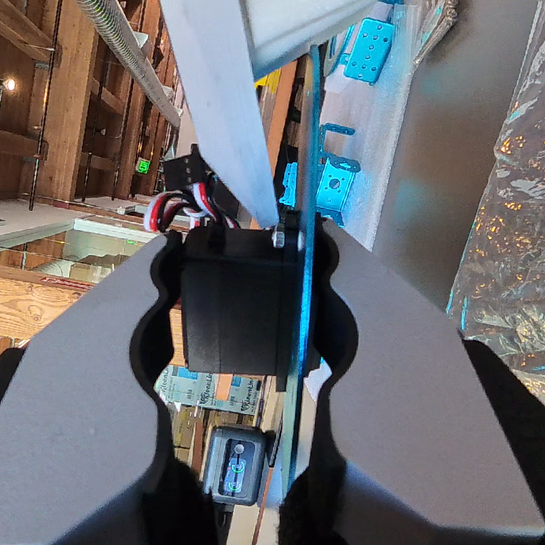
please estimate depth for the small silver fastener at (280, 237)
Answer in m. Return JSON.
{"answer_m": 0.143}
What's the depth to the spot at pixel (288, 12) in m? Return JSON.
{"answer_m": 0.122}
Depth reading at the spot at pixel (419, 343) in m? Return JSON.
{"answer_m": 0.094}
